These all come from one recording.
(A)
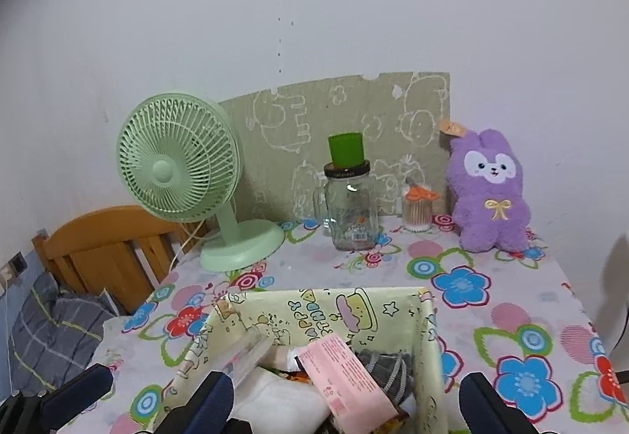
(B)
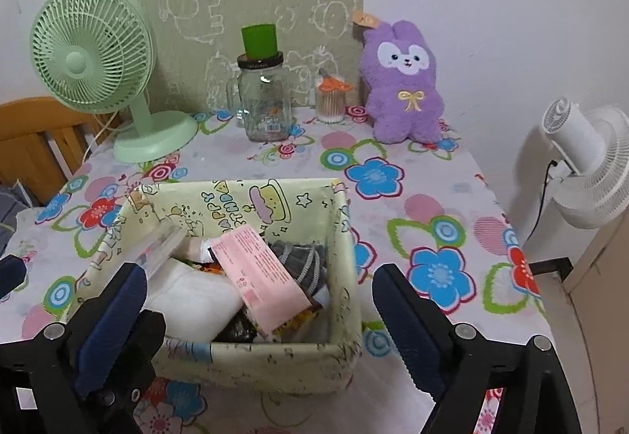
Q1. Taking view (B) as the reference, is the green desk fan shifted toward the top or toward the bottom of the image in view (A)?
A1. Toward the bottom

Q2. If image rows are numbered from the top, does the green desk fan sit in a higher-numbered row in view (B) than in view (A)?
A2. No

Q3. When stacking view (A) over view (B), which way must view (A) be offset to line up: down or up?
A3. Up

